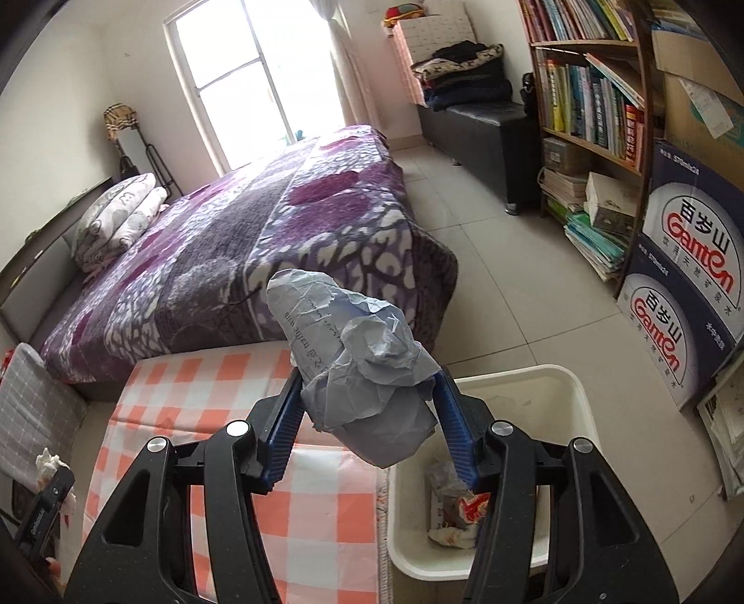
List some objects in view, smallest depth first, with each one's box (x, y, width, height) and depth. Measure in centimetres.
1. white trash bin: [387, 365, 214, 216], 31.0 cm
2. purple patterned bed: [42, 126, 415, 257], 53.8 cm
3. black leather bench: [418, 102, 124, 112], 81.3 cm
4. folded clothes: [411, 44, 93, 37], 109.6 cm
5. folded clothes: [425, 80, 87, 32], 123.2 cm
6. white curtain: [309, 0, 71, 129], 179.1 cm

